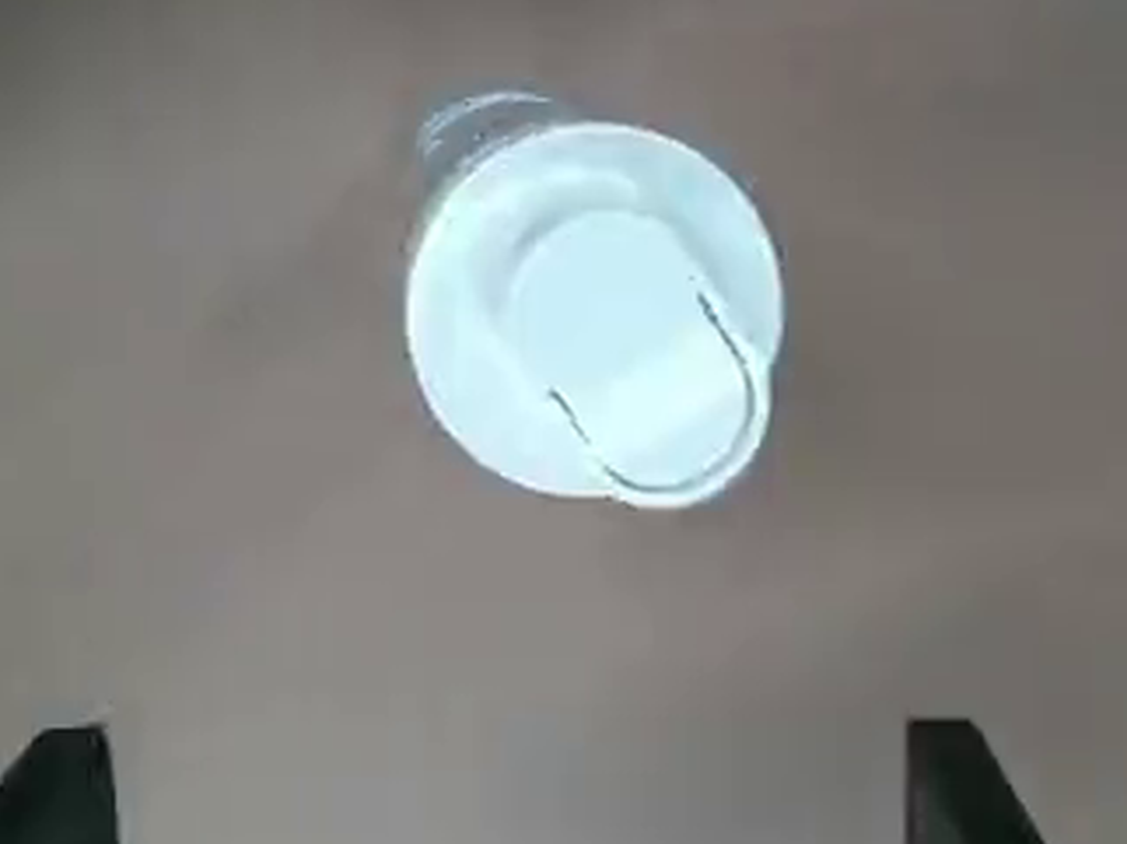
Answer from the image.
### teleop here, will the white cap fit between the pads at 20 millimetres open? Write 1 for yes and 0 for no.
0

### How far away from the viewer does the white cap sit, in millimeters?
181

